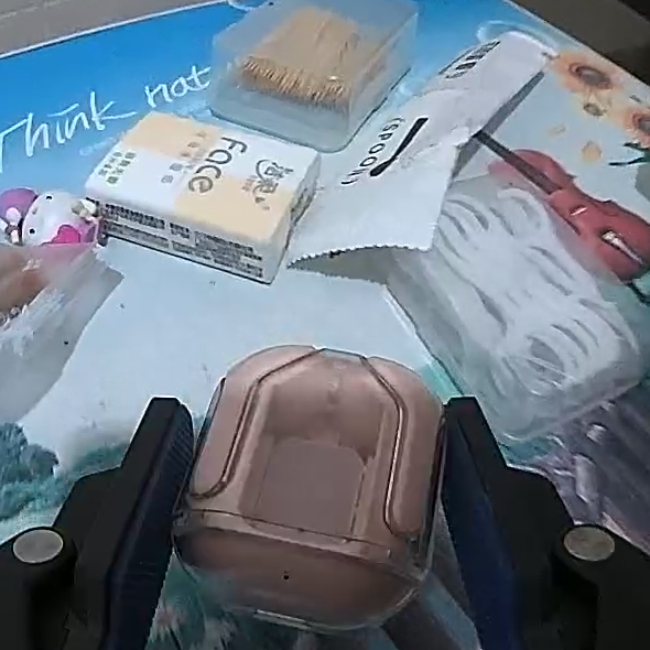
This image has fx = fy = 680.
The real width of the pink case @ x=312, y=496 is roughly 37 millimeters.
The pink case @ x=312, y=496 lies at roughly 93 millimeters from the camera.
